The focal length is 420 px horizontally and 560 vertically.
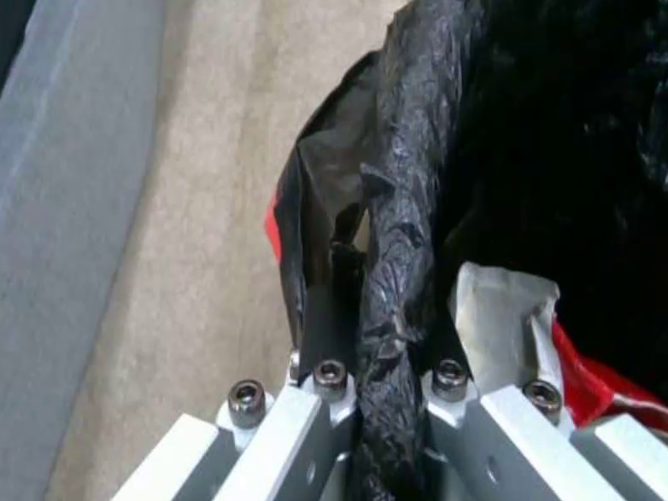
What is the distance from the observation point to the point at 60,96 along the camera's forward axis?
0.41m

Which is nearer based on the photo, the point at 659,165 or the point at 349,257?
the point at 349,257

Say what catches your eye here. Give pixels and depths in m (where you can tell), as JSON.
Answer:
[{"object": "red-white wrapper", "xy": [600, 379]}, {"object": "bag", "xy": [557, 129], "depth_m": 0.195}]

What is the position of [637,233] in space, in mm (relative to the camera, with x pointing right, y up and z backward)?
(151, 6, -207)

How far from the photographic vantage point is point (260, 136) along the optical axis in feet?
1.90

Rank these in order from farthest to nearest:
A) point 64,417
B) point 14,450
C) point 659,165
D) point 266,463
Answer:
point 64,417 > point 14,450 > point 659,165 > point 266,463

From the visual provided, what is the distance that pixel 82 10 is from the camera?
0.45 meters

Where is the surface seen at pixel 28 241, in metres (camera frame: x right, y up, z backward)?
(-0.283, 0.007, -0.382)

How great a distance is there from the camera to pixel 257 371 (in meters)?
0.46

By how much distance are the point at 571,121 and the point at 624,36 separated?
0.03m

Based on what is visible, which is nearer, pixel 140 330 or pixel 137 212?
pixel 140 330

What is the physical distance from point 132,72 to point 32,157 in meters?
0.20

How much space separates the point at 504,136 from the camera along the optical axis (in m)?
0.19

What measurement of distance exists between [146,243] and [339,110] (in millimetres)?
454

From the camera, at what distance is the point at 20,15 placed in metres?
0.39

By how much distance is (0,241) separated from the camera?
0.35m

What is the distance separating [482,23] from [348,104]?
0.05 m

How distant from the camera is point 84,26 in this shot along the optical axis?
451mm
